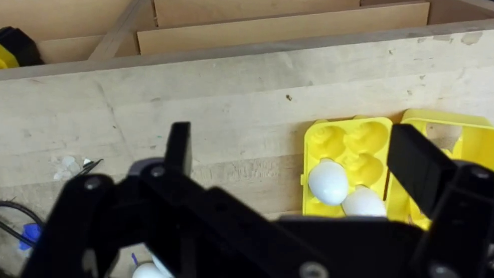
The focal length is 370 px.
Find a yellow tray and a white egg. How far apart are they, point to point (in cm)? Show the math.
Yellow tray: at (350, 141), depth ≈ 44.1 cm
White egg: at (328, 176), depth ≈ 41.7 cm
Difference across the image ≈ 5.0 cm
Depth difference = 44.1 - 41.7 = 2.4 cm
Distance = sqrt(difference across the image^2 + depth difference^2) = sqrt(5.0^2 + 2.4^2) = 5.5 cm
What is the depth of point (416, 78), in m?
0.42
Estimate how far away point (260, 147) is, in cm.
45.0
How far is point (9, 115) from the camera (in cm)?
40.8
